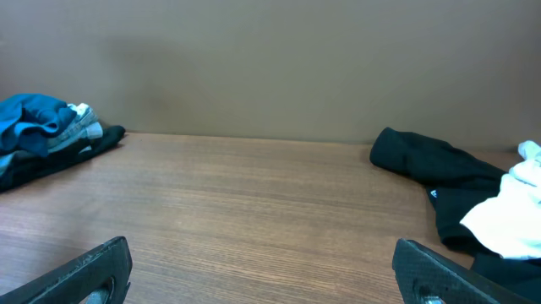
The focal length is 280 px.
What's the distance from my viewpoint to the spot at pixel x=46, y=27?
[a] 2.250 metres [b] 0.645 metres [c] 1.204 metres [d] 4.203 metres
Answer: b
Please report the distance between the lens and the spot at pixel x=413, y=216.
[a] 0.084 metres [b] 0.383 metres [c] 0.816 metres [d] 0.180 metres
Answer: b
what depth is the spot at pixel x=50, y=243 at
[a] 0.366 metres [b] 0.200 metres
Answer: a
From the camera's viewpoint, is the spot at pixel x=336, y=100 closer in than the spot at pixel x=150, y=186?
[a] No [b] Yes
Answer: a
